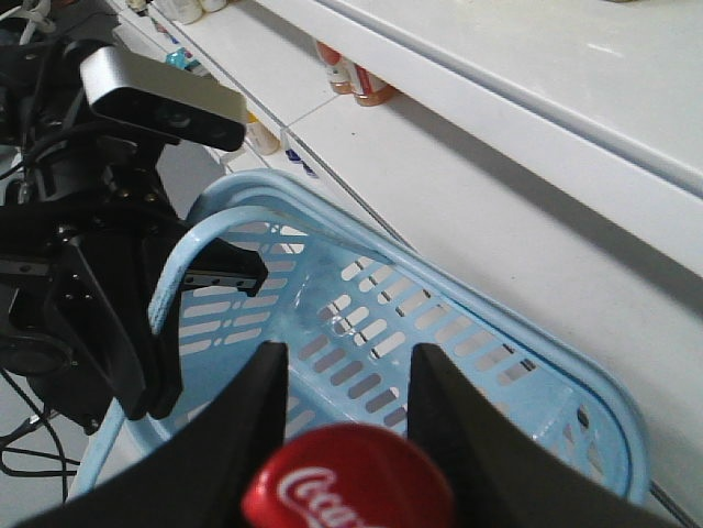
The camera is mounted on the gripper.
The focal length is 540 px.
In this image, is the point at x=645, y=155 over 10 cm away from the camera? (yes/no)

Yes.

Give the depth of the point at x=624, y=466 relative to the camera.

Roughly 24.3 cm from the viewpoint.

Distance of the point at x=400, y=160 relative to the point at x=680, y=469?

Best guess: 47.9 cm.

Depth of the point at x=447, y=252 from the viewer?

It's roughly 61.7 cm from the lens.

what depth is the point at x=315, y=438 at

Looks like 7.9 cm.

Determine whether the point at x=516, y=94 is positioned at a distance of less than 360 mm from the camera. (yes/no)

Yes.

